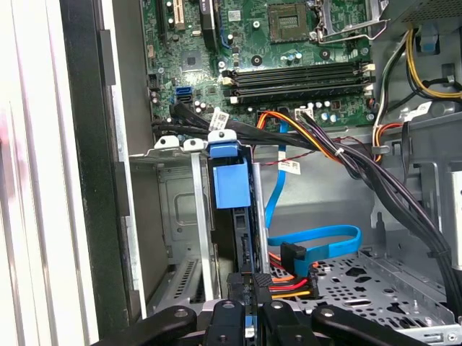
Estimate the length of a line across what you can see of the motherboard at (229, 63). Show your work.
Actual span ≈ 23.9 cm
Edges: (146, 63), (369, 63)
Apparent span = 369 - 146 = 223 px
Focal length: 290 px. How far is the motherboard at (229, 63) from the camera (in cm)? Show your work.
Depth = focal length · actual span / apparent span = 290 · 23.9 / 223 = 31.1 cm
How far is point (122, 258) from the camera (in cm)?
16.4
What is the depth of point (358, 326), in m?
0.098
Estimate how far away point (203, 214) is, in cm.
18.0
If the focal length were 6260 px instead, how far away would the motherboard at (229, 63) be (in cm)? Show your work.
Depth = focal length · actual span / apparent span = 6260 · 23.9 / 223 = 670.9 cm
